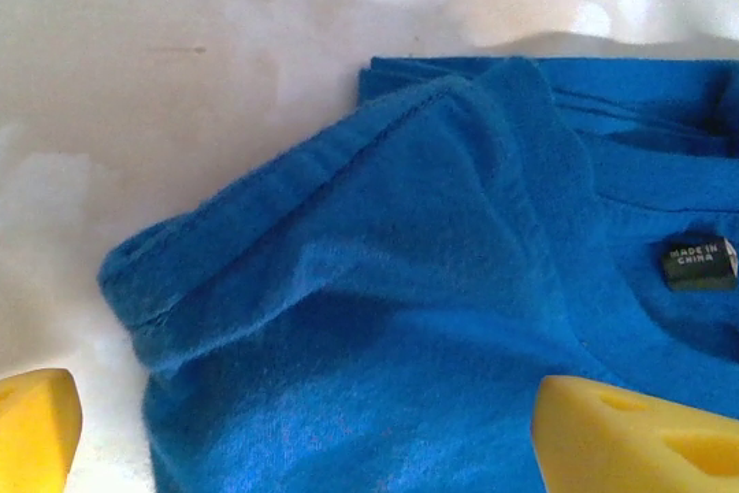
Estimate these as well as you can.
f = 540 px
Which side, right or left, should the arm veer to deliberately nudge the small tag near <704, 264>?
right

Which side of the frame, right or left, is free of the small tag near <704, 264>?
left

